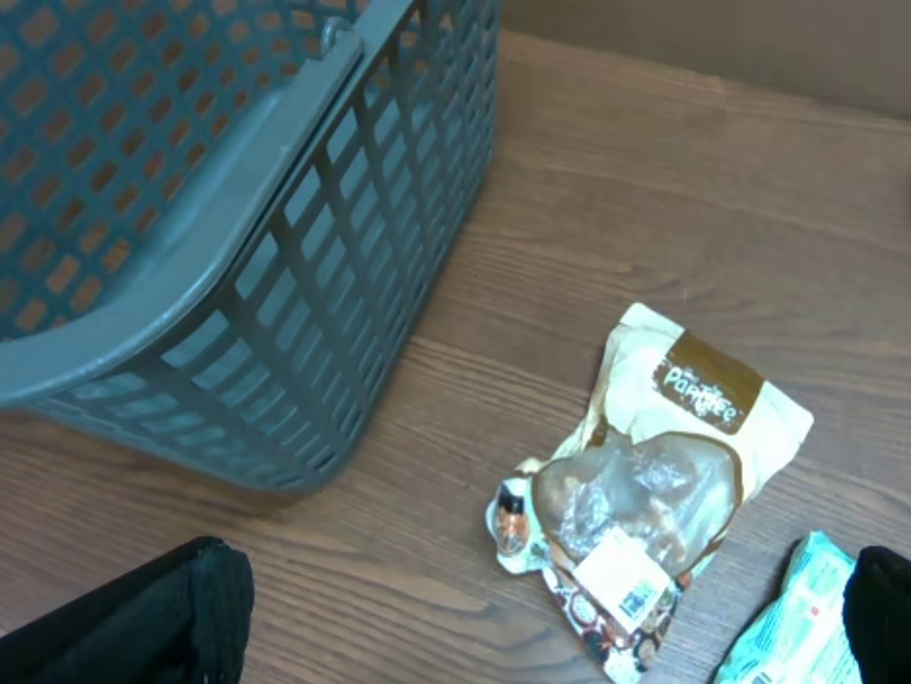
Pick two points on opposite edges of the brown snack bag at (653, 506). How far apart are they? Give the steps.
Physical span: about 12.2 cm
Endpoints: (562, 444), (716, 549)
Apparent span = sqrt((716 - 562)^2 + (549 - 444)^2) = 186 px
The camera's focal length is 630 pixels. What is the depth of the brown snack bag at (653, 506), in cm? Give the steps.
Depth = focal length * physical span / apparent span = 630 * 12.2 / 186 = 41.3 cm
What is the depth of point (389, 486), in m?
0.436
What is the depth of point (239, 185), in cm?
22.4
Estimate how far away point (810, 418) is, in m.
0.456
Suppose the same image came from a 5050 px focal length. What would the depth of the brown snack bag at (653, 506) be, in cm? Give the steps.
Depth = focal length * physical span / apparent span = 5050 * 12.2 / 186 = 331.2 cm
